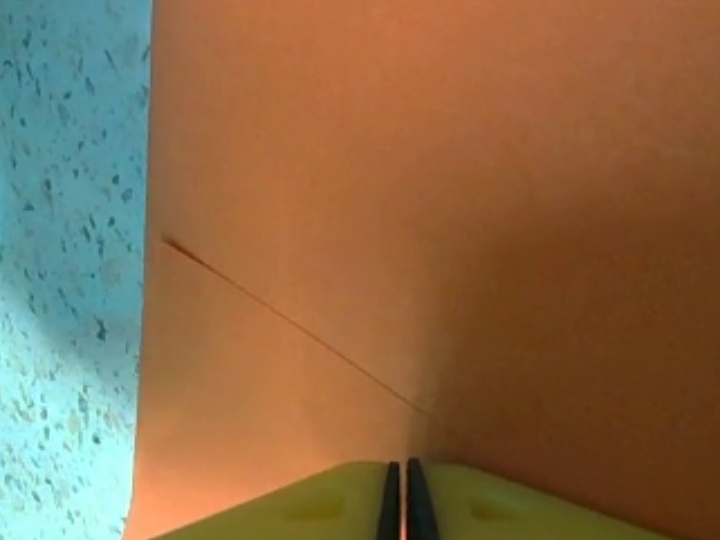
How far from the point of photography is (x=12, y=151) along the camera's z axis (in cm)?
15.2

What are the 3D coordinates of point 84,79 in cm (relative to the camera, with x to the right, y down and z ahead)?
(-4.1, -2.8, 12.9)

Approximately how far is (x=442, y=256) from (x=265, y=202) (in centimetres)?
2.7

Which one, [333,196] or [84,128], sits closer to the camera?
[333,196]

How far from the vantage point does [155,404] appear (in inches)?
5.27

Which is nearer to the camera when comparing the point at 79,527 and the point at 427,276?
the point at 427,276

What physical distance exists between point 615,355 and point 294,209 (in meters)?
0.041

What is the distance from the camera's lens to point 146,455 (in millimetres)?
140

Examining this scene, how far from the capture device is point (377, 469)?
8.9 centimetres

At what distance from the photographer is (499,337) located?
8.3 cm

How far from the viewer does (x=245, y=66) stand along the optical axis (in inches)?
3.94

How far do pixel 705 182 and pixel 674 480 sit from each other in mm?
26

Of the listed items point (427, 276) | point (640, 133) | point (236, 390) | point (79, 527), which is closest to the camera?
point (640, 133)

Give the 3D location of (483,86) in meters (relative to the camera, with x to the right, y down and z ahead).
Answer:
(0.011, -0.016, 0.077)

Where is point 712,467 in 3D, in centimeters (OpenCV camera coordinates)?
(2.8, 1.6, 7.1)

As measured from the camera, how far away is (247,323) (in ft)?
0.366

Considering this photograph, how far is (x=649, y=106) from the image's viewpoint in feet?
0.218

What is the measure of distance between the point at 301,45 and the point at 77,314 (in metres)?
0.075

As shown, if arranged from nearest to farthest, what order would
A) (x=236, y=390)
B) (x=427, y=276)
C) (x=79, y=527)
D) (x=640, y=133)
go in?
(x=640, y=133) < (x=427, y=276) < (x=236, y=390) < (x=79, y=527)

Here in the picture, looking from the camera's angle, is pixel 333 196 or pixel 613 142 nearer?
pixel 613 142

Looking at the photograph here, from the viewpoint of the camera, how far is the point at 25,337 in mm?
164

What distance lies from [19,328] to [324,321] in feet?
0.288

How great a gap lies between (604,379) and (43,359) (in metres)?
0.116
